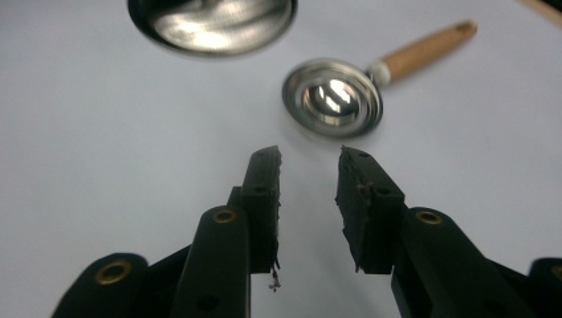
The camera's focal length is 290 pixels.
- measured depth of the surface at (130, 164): 0.19 m
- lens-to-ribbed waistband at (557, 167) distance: ribbed waistband not visible
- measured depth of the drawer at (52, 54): not in the image
